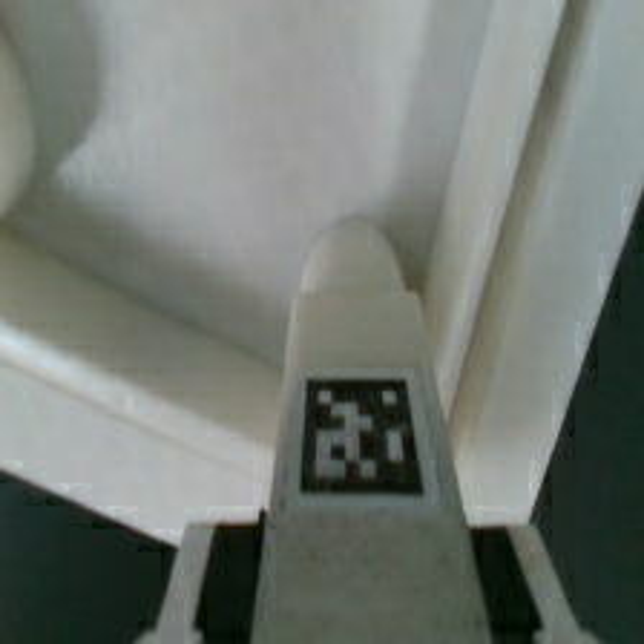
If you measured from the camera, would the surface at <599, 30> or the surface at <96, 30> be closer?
The surface at <599, 30>
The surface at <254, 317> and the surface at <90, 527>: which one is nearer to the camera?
The surface at <254, 317>
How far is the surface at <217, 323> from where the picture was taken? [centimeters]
14.4 cm
